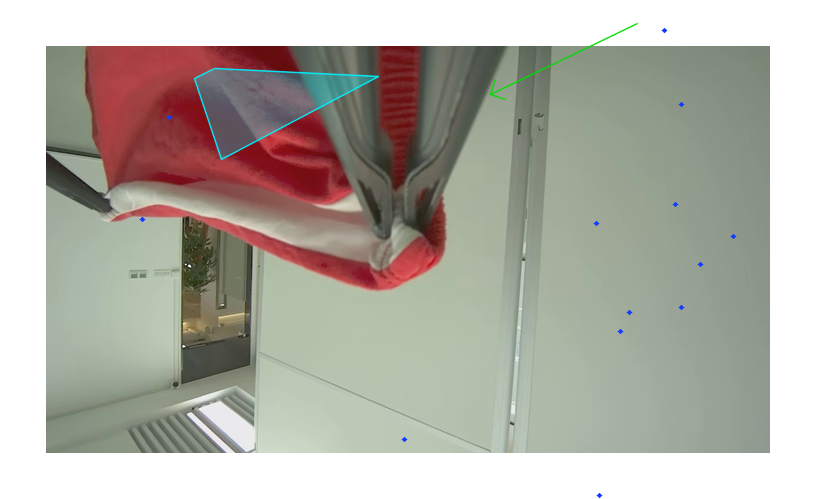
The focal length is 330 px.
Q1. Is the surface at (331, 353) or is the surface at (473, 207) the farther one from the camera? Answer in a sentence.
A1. The surface at (331, 353) is deeper.

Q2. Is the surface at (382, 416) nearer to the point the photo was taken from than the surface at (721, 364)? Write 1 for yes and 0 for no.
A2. 0

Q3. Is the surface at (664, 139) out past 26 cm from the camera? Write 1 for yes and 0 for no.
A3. 1

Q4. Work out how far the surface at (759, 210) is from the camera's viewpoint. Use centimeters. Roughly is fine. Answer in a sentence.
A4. It's about 47 cm away.

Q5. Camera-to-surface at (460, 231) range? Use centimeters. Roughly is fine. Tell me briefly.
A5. Roughly 81 cm.

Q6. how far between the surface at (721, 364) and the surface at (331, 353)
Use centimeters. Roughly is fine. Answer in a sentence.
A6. That's roughly 99 cm.

